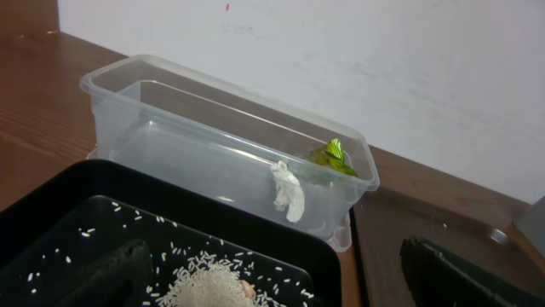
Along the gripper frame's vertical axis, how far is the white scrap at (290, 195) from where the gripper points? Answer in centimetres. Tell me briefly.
Shift 9.8 cm down.
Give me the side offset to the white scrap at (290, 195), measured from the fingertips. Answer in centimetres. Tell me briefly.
For the white scrap at (290, 195): 1.7 cm right.
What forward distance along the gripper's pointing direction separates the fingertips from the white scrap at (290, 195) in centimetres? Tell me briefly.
Roughly 17.7 cm.
